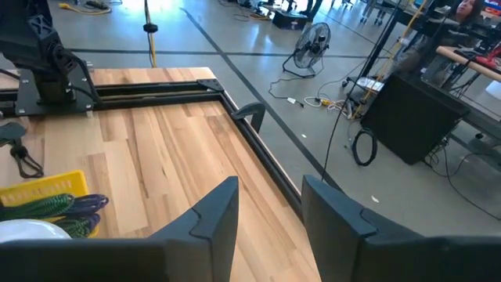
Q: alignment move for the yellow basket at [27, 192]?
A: 314 millimeters left, 129 millimeters down.
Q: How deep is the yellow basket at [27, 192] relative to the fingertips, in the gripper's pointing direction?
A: 201 millimeters.
